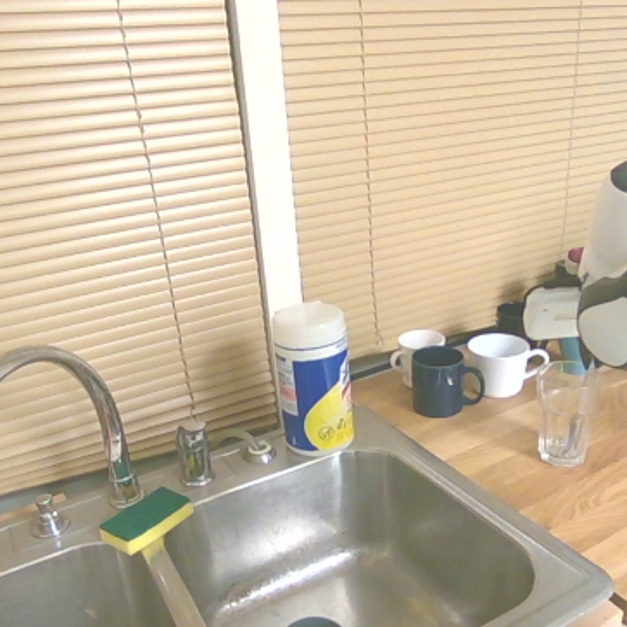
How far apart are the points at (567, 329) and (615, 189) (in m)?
0.223
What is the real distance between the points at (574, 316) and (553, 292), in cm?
4.6
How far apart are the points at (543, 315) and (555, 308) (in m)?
0.017
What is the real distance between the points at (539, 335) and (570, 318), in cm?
4.5
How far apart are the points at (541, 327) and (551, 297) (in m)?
0.046
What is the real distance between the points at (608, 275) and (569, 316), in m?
0.100
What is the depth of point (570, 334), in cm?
86.1
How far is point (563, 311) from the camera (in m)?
0.824
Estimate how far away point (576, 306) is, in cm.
81.5
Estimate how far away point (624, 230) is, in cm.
68.5
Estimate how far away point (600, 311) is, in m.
0.651
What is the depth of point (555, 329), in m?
0.853
